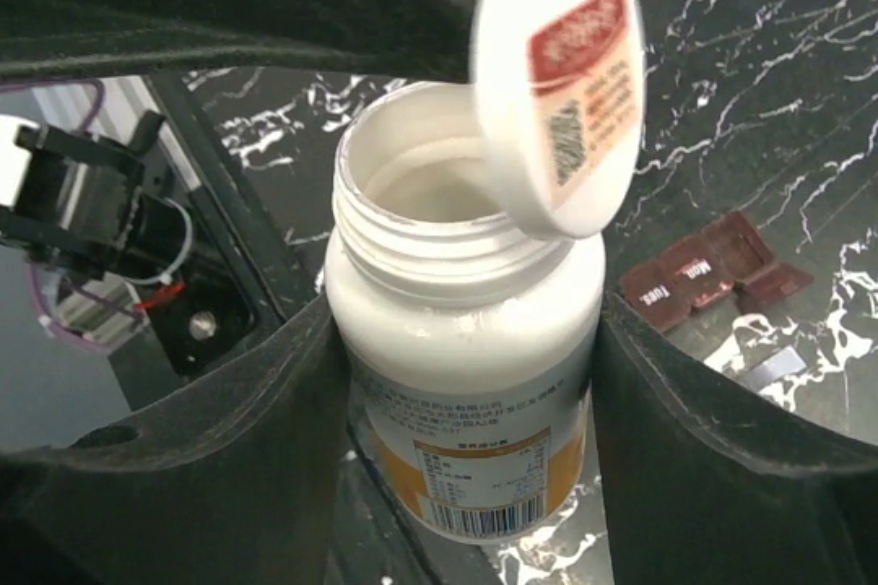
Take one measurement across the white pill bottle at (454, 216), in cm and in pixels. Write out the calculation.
True span ≈ 4.4 cm
Endpoints: (334, 195), (601, 243)
Span in pixels = sqrt((601 - 334)^2 + (243 - 195)^2) = 271 px
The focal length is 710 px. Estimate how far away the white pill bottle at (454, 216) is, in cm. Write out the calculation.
Distance from the camera = focal length * true span / span in pixels = 710 * 4.4 / 271 = 11.5 cm
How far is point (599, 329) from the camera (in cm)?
13.1
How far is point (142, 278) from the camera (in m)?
0.487
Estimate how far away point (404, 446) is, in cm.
13.3
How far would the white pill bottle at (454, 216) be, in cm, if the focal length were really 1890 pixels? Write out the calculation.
Distance from the camera = focal length * true span / span in pixels = 1890 * 4.4 / 271 = 30.7 cm
